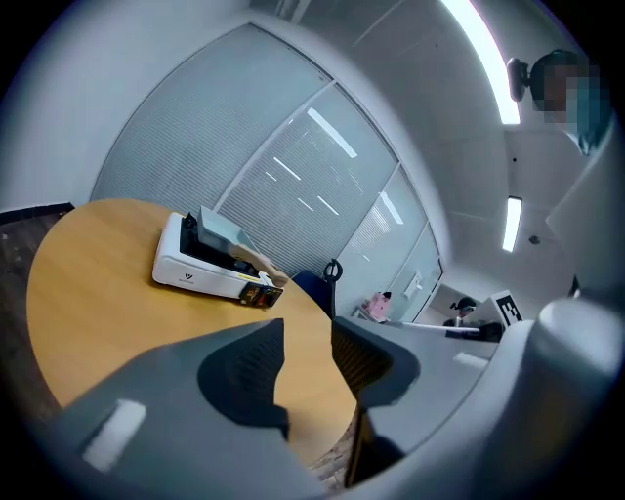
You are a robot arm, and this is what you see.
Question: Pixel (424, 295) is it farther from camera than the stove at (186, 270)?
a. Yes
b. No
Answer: a

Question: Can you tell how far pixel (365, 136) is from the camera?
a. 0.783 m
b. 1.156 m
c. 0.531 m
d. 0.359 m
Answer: b

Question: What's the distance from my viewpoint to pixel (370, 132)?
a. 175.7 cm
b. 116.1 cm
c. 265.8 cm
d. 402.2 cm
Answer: b

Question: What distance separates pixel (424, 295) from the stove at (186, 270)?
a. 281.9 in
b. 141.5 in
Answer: b

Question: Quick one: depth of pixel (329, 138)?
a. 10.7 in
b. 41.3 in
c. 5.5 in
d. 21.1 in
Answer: b

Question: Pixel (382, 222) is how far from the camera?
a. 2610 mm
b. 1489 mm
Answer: b

